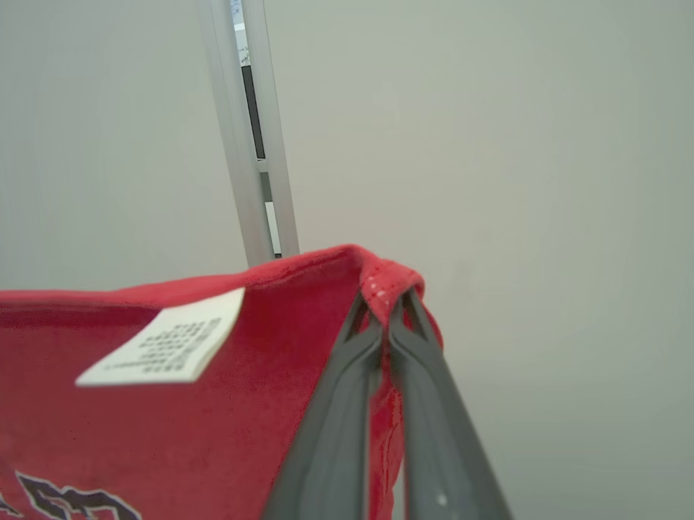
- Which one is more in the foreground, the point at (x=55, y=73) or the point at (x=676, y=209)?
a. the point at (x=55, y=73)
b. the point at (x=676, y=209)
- b
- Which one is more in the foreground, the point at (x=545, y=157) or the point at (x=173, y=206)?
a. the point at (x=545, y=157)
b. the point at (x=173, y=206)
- a
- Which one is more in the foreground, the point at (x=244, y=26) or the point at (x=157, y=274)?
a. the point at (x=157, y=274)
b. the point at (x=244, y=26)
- b
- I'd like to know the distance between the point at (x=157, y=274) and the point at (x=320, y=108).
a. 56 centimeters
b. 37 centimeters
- b
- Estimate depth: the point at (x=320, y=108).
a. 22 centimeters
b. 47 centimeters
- b
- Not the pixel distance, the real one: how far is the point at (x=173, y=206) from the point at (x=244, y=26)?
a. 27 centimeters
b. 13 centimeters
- a
